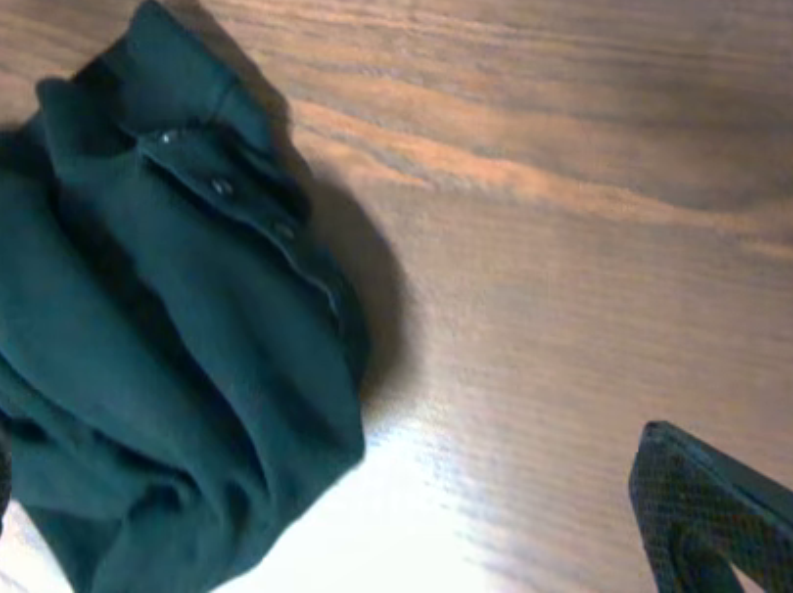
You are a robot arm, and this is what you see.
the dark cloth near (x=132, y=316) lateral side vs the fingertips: Left
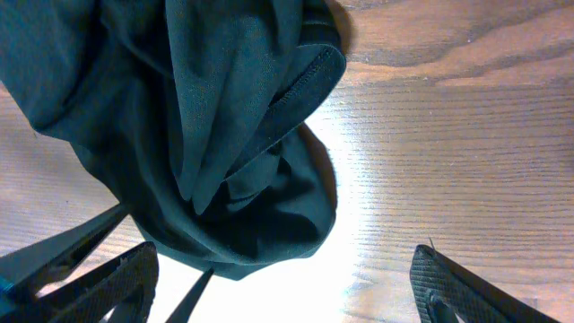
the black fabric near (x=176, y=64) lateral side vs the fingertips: Left
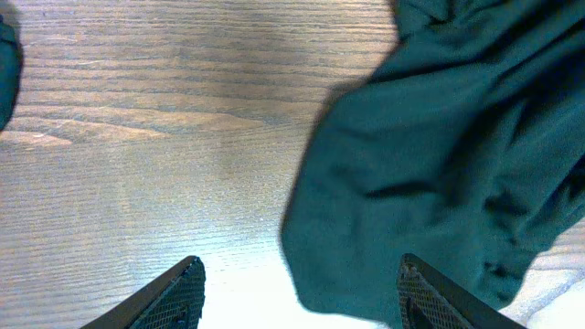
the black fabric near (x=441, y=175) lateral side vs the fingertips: Right
